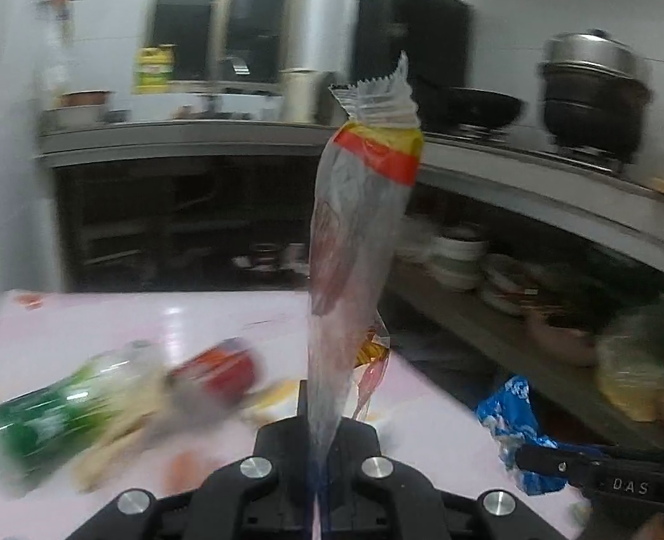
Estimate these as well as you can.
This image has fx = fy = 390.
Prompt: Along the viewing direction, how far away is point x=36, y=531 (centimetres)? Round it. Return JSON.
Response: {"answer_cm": 20}

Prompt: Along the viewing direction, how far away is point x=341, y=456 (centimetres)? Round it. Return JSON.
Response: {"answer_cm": 9}

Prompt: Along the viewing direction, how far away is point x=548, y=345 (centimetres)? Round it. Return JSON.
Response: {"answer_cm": 77}

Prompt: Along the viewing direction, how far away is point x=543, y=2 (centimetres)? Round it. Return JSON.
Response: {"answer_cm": 103}

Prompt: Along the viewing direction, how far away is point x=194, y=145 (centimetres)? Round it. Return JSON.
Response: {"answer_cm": 117}

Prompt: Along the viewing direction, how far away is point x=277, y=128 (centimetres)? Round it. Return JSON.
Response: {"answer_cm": 128}

